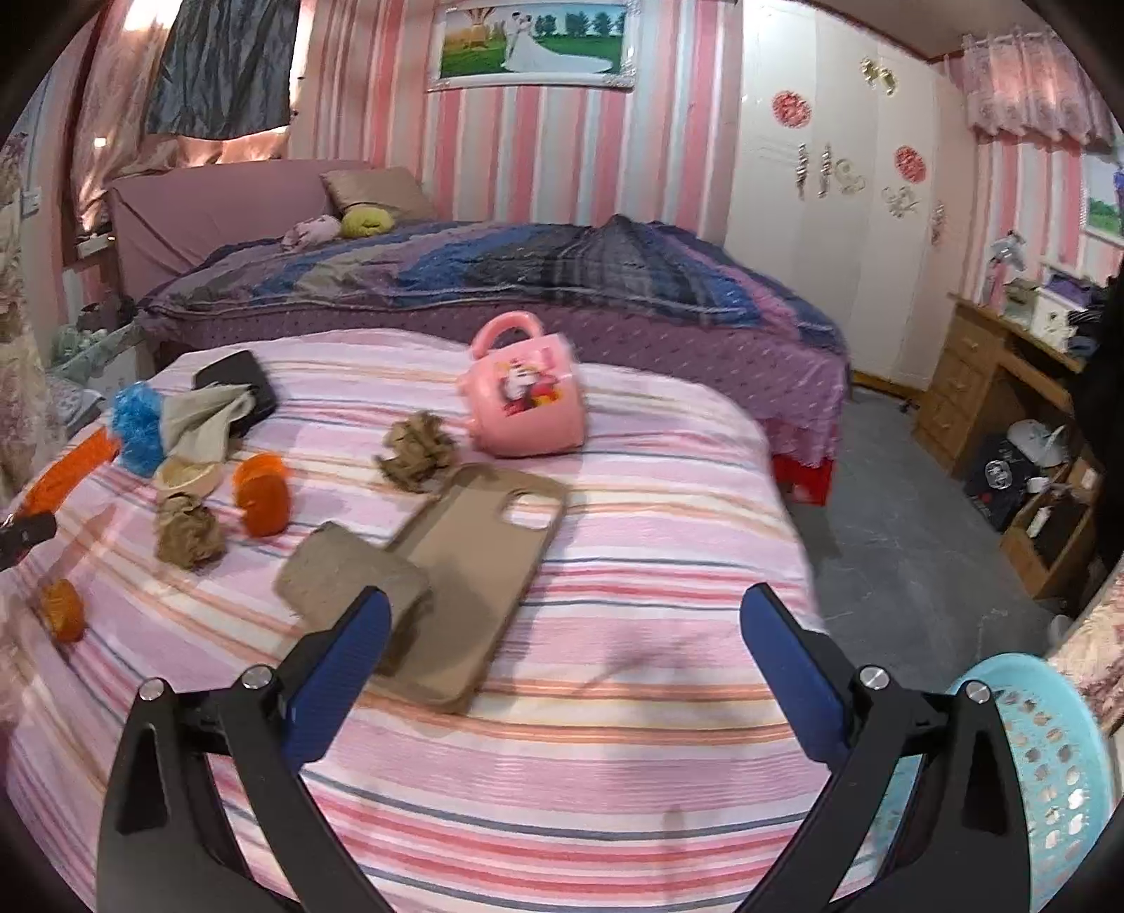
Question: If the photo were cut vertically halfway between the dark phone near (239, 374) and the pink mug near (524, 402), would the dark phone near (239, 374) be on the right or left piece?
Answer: Left

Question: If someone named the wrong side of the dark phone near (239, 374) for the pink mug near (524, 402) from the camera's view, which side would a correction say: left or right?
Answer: Right

